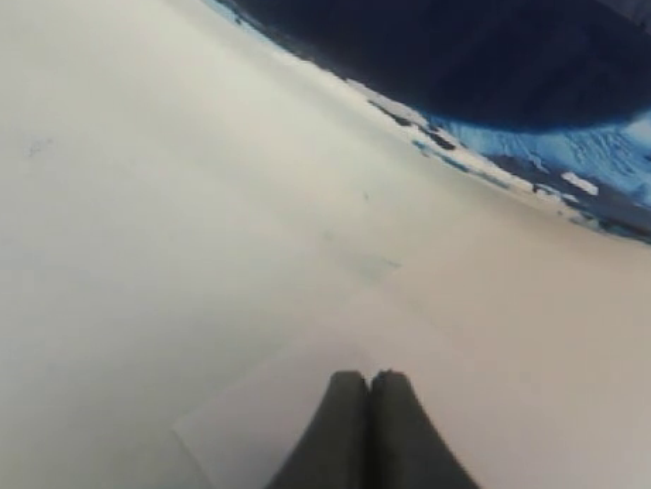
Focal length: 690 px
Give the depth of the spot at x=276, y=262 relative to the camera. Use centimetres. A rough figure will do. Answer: ~15 cm
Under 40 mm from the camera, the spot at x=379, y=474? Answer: no
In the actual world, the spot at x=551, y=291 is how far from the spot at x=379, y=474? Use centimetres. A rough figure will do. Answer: ~10 cm
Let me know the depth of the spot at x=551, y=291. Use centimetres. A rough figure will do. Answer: ~17 cm
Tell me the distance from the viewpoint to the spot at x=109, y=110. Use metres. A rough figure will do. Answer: ~0.15 m
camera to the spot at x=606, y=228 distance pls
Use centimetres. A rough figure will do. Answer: ~17 cm
